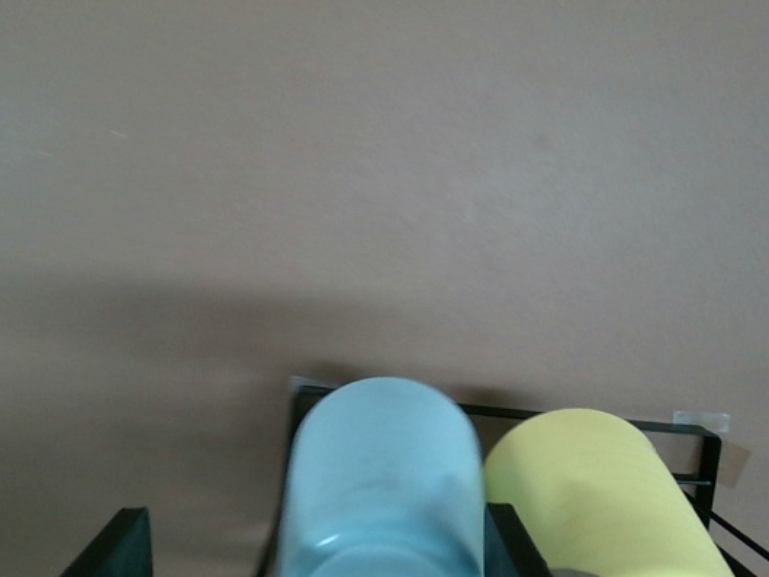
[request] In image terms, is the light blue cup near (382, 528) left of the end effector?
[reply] No.
